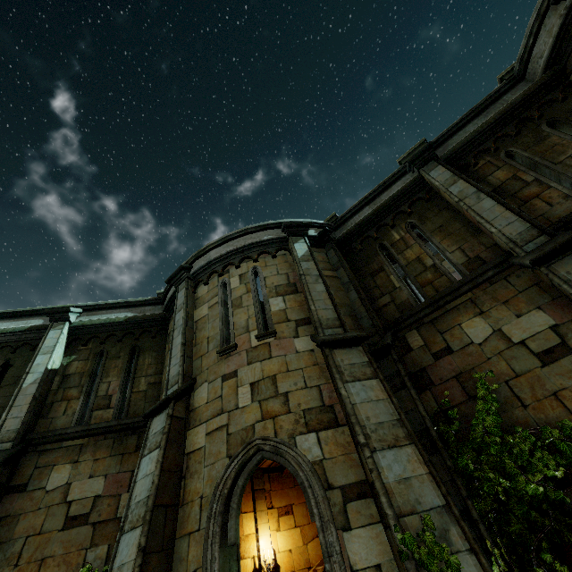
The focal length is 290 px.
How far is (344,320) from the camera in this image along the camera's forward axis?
663cm

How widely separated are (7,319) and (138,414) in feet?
20.4

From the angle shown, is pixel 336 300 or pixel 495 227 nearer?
pixel 495 227

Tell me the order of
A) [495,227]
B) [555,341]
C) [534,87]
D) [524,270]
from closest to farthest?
[555,341]
[524,270]
[495,227]
[534,87]

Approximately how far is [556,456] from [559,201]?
487 centimetres

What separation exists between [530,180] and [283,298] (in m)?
6.29

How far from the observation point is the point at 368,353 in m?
5.67

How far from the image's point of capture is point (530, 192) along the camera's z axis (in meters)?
6.32

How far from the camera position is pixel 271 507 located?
11.5m

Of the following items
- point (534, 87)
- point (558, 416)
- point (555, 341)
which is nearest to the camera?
point (558, 416)

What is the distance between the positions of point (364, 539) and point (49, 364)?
9190 mm

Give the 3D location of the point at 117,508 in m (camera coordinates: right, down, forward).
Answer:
(-3.70, 4.89, 6.27)

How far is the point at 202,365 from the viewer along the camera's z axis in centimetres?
707

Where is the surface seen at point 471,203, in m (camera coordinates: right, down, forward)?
(4.31, -1.92, 6.65)

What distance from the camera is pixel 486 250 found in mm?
6371

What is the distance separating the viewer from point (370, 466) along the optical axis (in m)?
4.03

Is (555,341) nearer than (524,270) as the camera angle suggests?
Yes

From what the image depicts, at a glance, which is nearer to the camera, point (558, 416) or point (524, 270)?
point (558, 416)

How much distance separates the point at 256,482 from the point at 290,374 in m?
8.62

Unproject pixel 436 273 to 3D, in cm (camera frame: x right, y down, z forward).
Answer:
(363, -29, 689)

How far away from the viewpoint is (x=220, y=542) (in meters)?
4.33

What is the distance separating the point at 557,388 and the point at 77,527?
9.41 meters

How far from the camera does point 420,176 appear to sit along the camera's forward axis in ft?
26.9
